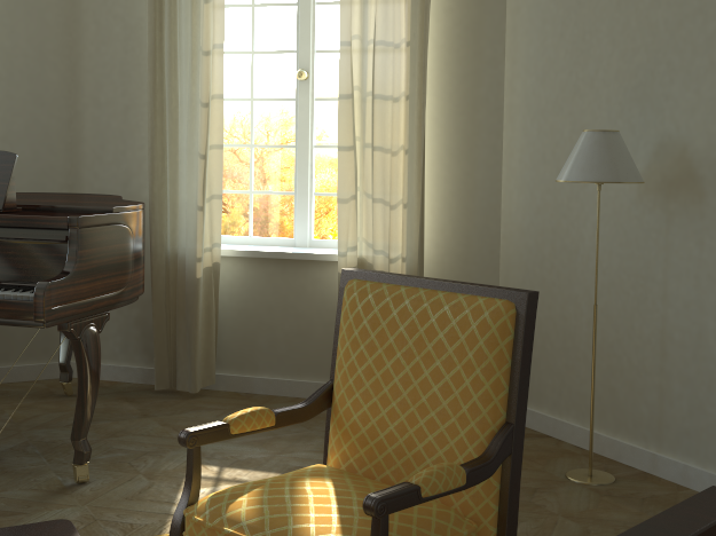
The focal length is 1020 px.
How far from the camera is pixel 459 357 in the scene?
260cm

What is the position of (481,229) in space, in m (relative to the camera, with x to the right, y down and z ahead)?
(0.69, -0.21, 5.65)

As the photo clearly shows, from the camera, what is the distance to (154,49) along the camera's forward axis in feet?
19.2

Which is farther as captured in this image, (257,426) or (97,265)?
(97,265)

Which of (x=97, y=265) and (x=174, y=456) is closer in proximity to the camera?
(x=97, y=265)

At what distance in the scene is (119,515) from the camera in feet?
13.1

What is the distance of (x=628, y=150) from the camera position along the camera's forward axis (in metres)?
4.43

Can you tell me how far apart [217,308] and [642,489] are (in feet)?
8.63

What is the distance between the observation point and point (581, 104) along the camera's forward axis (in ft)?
16.5

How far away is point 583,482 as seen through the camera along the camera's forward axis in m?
4.54

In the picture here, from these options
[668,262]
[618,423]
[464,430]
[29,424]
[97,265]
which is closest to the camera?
[464,430]

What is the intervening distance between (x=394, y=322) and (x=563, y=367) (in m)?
2.66

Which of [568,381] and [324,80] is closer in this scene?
[568,381]

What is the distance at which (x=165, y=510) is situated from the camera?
408cm

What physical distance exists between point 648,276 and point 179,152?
9.14ft

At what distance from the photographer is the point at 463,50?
5.58 meters

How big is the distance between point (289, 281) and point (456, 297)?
3400 mm

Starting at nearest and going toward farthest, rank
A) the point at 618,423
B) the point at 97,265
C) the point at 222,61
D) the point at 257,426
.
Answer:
the point at 257,426, the point at 97,265, the point at 618,423, the point at 222,61

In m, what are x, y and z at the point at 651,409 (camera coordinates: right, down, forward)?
(1.34, 0.64, 4.72)

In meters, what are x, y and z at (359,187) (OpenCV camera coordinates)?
(0.01, -0.46, 5.75)

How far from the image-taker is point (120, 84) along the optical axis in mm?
6156

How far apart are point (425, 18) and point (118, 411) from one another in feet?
8.94

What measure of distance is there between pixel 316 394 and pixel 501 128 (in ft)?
9.85
